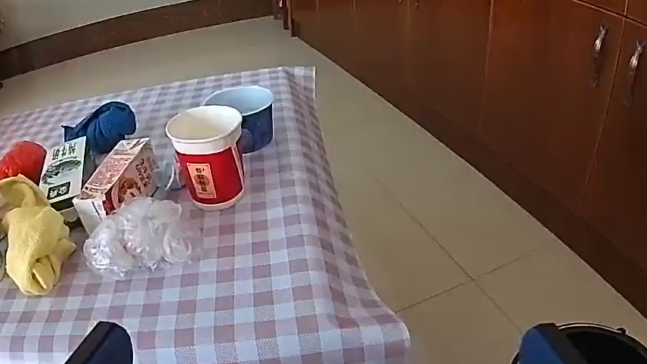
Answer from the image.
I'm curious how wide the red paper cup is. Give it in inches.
Around 2.2 inches, I'd say.

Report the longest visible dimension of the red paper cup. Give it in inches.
3.8 inches or so.

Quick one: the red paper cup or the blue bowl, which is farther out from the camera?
It's the blue bowl.

